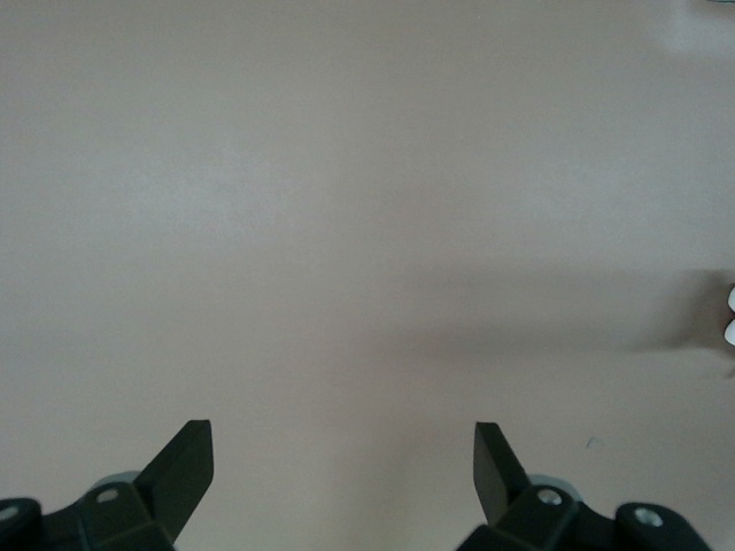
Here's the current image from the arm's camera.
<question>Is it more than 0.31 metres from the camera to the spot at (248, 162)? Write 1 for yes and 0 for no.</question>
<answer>1</answer>
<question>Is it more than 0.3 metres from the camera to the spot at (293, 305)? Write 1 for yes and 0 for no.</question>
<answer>1</answer>
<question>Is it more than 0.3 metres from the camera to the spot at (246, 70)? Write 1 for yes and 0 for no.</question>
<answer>1</answer>
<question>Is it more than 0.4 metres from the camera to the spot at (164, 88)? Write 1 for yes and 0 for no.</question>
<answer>1</answer>
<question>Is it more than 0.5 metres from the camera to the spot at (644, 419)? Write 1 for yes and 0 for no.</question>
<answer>1</answer>
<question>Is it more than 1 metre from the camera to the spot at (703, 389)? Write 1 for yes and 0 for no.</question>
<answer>0</answer>
